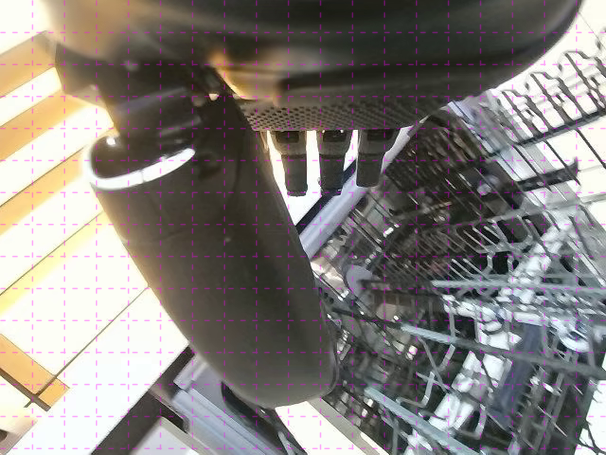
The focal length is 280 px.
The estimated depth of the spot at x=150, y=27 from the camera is four centimetres.
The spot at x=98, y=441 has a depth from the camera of twenty-two centimetres.
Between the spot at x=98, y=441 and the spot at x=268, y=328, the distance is twenty-four centimetres.
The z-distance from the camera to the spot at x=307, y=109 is seven centimetres.
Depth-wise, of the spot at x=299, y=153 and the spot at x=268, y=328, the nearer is the spot at x=268, y=328.
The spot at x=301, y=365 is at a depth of eight centimetres.
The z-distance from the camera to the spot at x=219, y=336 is seven centimetres.
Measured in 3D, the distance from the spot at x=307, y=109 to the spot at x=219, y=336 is six centimetres.
